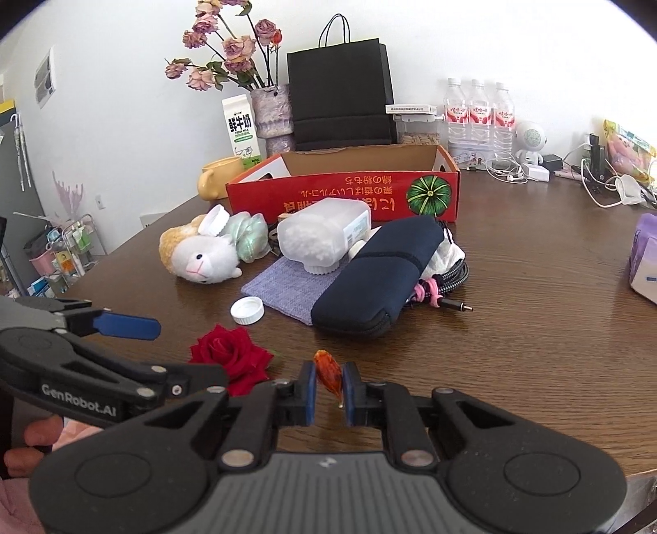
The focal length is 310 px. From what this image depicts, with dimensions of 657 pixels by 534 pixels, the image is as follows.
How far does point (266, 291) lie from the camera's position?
0.288m

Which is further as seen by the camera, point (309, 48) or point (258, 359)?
point (309, 48)

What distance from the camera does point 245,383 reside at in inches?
7.45

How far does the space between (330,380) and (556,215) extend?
46.7 centimetres

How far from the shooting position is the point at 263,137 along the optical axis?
0.739 metres

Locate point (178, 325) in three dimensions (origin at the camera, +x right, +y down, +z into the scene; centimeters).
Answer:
(-14.6, 2.8, 27.1)

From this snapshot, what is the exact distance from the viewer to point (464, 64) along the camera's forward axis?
54.8 cm

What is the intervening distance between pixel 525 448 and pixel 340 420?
5.38 inches

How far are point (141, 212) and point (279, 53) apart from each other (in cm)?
100.5

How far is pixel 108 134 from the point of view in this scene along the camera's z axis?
102.4cm

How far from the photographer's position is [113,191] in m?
1.230

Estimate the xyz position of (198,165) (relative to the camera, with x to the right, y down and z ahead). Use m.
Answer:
(-0.486, -0.490, 0.993)

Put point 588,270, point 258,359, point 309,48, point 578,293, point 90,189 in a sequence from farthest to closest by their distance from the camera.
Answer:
point 90,189
point 309,48
point 588,270
point 578,293
point 258,359

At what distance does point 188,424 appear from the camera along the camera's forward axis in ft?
0.210

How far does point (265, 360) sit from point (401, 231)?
15.7cm

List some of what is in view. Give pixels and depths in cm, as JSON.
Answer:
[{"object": "small orange dried bud", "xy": [329, 375], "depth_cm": 12.9}]

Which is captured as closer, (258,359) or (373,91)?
(258,359)

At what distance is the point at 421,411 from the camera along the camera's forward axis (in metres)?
0.084
